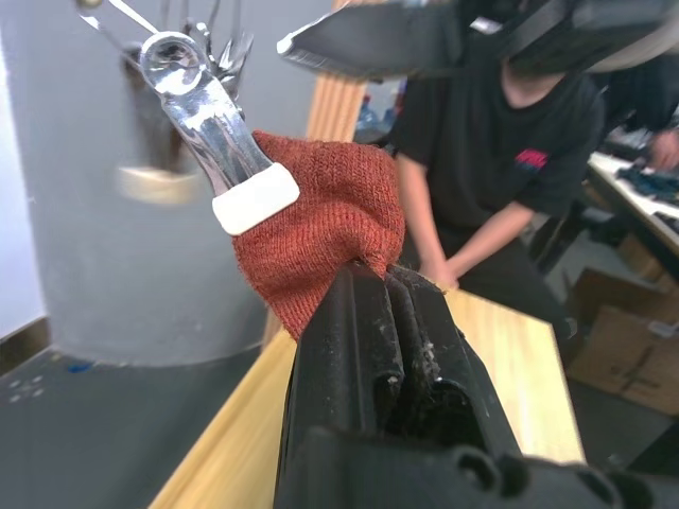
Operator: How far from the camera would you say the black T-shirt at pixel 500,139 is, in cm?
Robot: In this image, the depth of the black T-shirt at pixel 500,139 is roughly 85.3 centimetres.
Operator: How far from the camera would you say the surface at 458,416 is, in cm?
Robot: In this image, the depth of the surface at 458,416 is roughly 6.1 centimetres.
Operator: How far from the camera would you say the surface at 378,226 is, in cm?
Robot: In this image, the depth of the surface at 378,226 is roughly 10.2 centimetres.
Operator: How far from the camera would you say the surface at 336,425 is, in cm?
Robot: In this image, the depth of the surface at 336,425 is roughly 5.4 centimetres.
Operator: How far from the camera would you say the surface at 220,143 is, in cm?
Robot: In this image, the depth of the surface at 220,143 is roughly 11.2 centimetres.
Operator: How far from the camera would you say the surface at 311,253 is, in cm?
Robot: In this image, the depth of the surface at 311,253 is roughly 10.3 centimetres.
